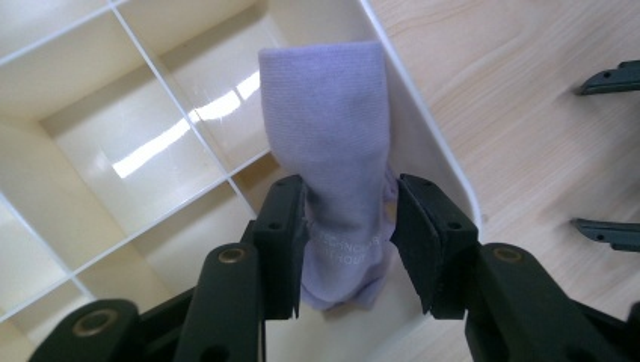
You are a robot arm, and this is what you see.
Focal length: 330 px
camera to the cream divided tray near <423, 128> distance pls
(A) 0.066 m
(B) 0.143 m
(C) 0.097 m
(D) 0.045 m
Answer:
(C)
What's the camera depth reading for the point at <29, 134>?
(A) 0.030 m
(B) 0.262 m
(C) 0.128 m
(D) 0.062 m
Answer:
(C)
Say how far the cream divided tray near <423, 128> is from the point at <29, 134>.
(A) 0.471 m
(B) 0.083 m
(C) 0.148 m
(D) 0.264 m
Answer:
(C)
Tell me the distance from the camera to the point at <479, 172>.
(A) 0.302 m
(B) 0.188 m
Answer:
(B)
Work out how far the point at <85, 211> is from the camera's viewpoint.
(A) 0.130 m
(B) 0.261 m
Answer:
(A)
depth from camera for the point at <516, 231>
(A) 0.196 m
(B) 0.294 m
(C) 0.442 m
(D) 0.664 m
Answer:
(A)
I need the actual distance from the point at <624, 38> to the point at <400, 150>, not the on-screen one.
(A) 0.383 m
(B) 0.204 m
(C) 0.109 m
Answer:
(B)
